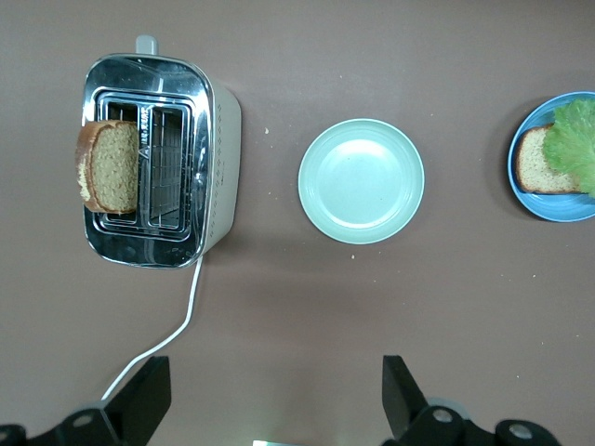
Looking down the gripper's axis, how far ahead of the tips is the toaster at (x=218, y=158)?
29.6 cm
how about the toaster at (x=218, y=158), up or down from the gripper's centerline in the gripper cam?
up
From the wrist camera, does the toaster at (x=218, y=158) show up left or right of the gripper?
left
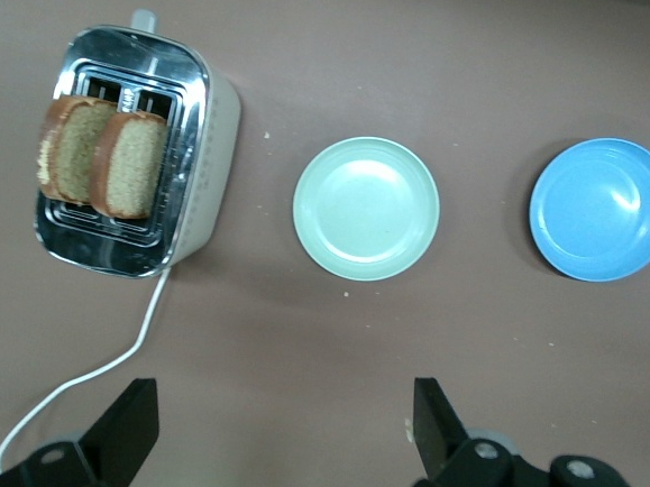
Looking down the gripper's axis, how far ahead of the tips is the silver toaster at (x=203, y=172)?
31.9 cm
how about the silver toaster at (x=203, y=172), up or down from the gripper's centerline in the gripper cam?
up
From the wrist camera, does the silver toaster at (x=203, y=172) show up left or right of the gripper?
left
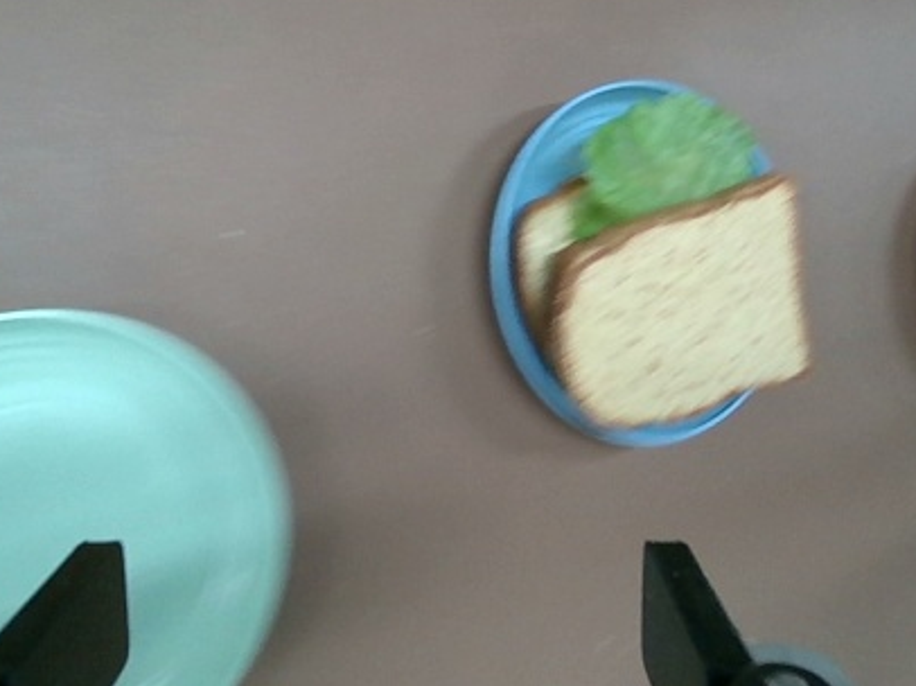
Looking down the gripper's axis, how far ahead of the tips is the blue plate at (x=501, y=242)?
30.1 cm
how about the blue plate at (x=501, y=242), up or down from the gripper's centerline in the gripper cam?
up
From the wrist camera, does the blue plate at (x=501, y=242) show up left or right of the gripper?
right
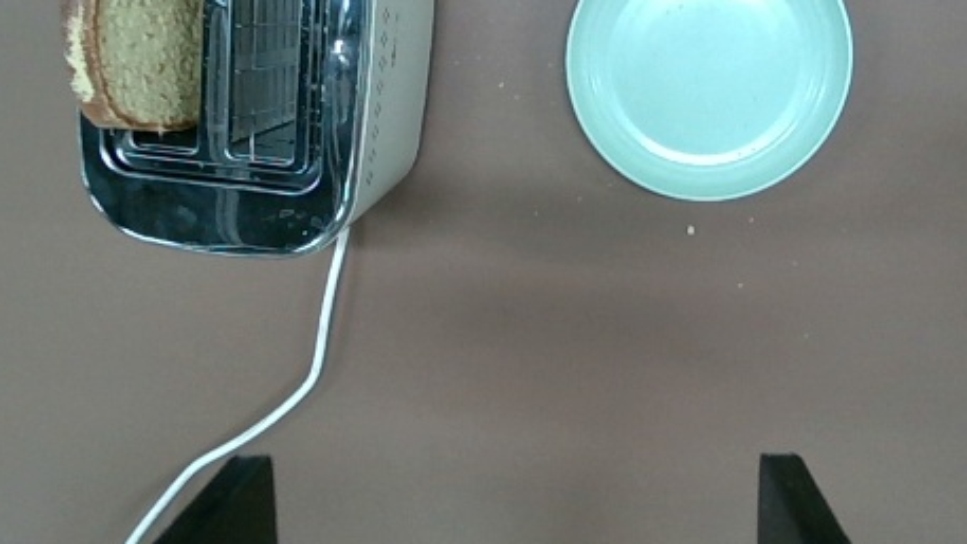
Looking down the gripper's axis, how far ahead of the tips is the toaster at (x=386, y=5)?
29.8 cm
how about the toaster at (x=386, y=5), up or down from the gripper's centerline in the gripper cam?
up
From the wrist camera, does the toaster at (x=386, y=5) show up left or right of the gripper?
left
